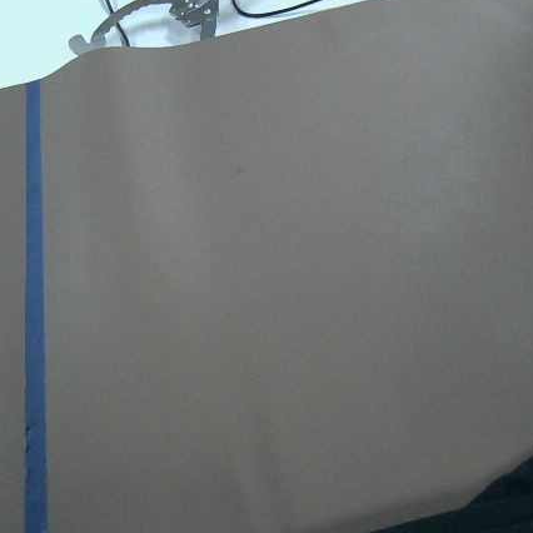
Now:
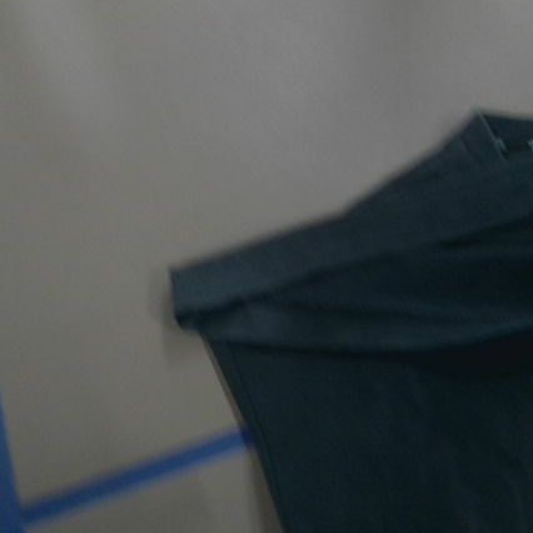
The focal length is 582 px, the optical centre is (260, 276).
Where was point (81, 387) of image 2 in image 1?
out of view
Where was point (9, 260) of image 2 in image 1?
[94, 531]
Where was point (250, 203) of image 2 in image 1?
[375, 482]
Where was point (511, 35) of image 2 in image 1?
out of view
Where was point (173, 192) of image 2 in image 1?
[283, 457]
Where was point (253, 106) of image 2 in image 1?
[386, 346]
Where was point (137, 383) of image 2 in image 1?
out of view
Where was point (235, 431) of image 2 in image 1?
out of view
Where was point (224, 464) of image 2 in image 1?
out of view
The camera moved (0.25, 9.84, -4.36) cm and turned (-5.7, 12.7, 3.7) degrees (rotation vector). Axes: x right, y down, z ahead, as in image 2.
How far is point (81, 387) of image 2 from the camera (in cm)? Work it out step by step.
In image 1: out of view, so can't triangulate
Estimated depth ≈ 25.8 cm
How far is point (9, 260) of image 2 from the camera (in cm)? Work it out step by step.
In image 1: (94, 531)
Lens distortion: small
With the camera's turn undone = (94, 531) rotated by (5.7, -12.7, -3.7) degrees = (-31, 498)
Parallax in y = 498 - 260 = 238 px
Pixels from centre = 498 - 276 = 222 px
Depth = (focal length · move down - pixels from centre · move ahead) / parallax = (582 · 9.84 - 222 · (-4.36)) / 238 = (5726.88 - (-967.92)) / 238 = 6694.8 / 238 = 28.1 cm
